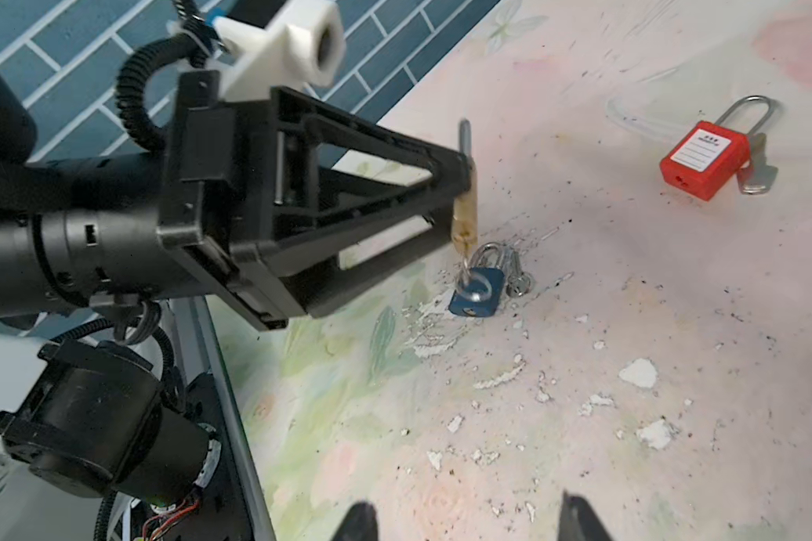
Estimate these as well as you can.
- How much approach distance remains between the fingertips and the red padlock in millimeters? Just the number.
= 280
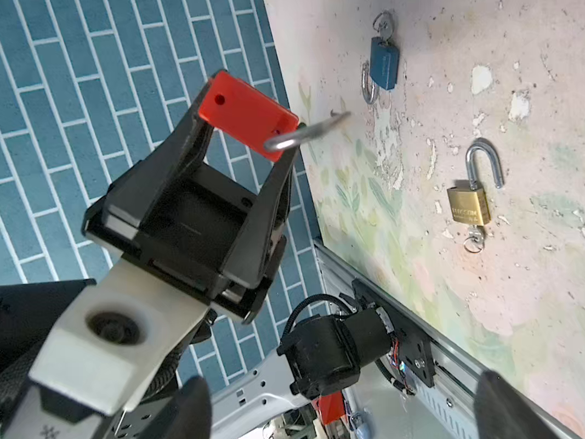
- How much approach distance remains between the fingertips and the blue padlock in millimeters? Just the number.
= 283
